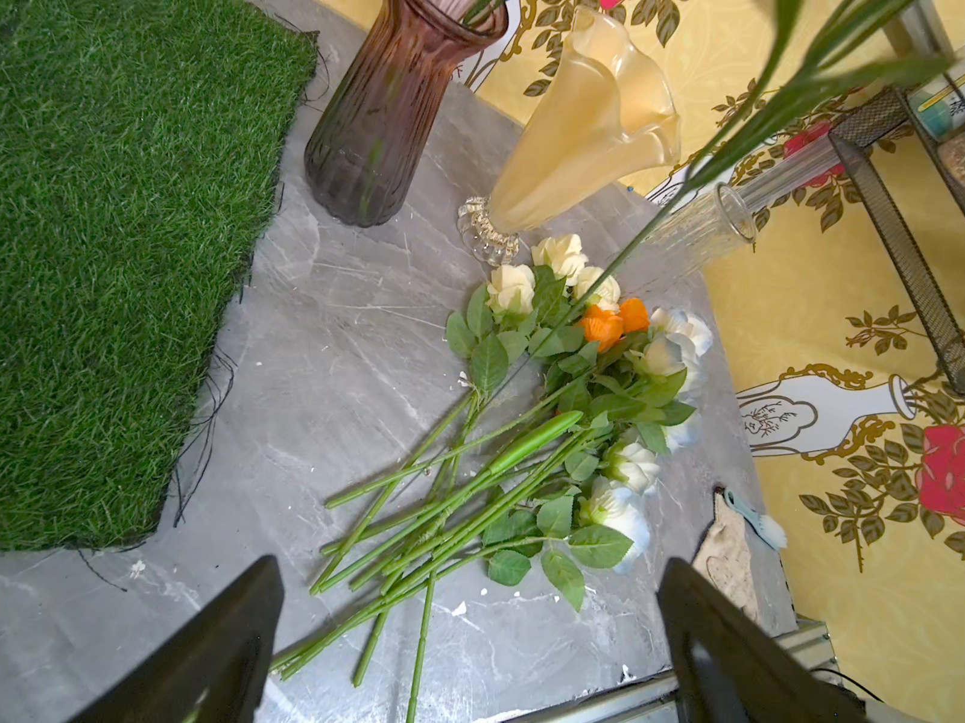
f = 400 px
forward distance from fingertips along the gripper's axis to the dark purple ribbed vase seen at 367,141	0.318 m
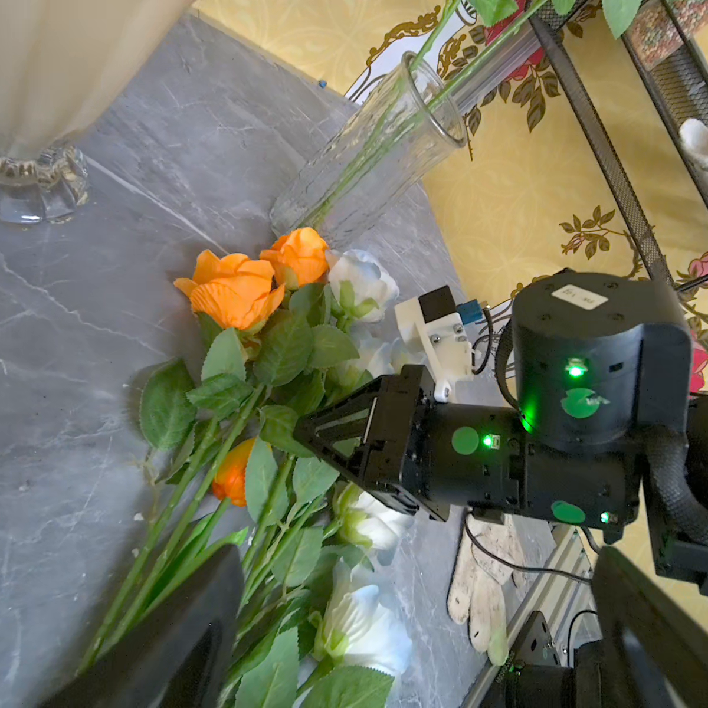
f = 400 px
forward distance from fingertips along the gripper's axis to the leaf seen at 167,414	0.150 m
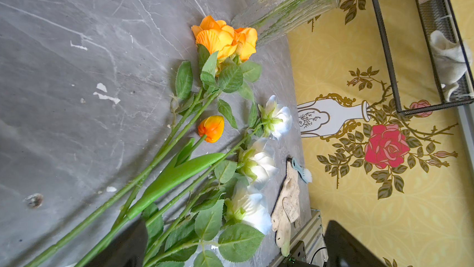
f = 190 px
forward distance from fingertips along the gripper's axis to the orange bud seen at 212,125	0.177 m
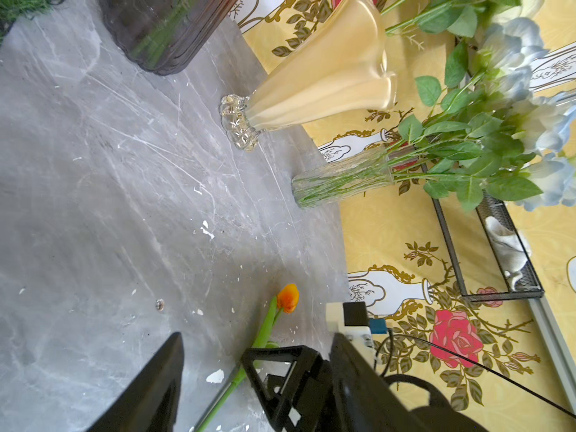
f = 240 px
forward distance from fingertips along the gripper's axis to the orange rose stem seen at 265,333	0.154 m
